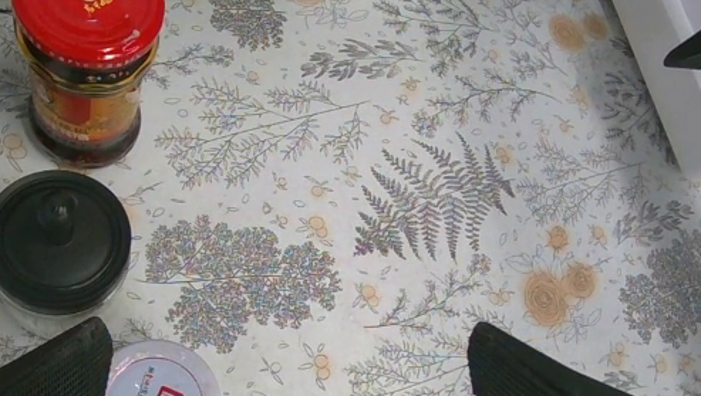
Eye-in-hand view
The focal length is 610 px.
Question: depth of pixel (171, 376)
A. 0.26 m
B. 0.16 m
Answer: A

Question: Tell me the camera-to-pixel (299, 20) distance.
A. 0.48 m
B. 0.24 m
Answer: A

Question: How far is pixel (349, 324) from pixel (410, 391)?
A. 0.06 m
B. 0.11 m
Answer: A

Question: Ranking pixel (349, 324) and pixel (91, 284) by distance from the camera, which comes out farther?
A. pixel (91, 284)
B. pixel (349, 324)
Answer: B

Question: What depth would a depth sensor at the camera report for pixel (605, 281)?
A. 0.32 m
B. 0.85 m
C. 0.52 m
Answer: C

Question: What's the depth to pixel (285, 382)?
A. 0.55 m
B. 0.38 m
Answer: B

